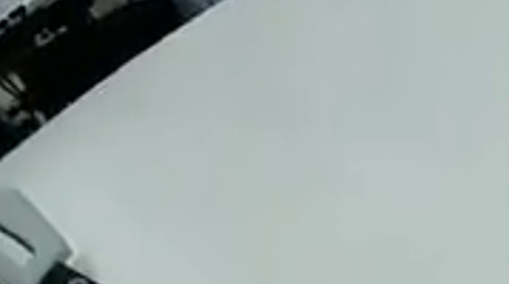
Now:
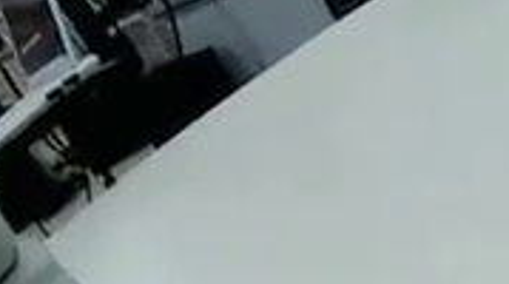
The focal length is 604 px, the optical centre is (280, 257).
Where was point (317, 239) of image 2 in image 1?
[250, 159]
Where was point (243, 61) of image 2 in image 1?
[197, 2]
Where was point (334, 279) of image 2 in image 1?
[264, 196]
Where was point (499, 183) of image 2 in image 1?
[437, 105]
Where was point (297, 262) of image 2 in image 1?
[229, 181]
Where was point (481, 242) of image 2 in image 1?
[415, 160]
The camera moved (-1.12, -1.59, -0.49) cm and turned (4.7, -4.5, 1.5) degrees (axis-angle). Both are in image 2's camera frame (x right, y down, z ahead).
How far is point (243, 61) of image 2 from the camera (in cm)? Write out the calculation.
Same point in image 1: (197, 2)
Lens distortion: too large to triangulate
Depth: about 238.6 cm
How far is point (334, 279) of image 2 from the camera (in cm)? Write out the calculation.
Same point in image 1: (264, 196)
Lens distortion: small
Without the rotation = (264, 196) rotated by (-4.7, 4.5, -1.5) degrees = (311, 246)
Parallax in y = 246 - 279 = -33 px
Pixels from centre = 246 - 257 = -11 px
Depth = (focal length * move down - pixels from centre * move ahead) / parallax = (604 * (-1.59) - (-11) * (-0.49)) / (-33) = (-960.36 - 5.39) / (-33) = -965.75 / (-33) = 29.3 cm
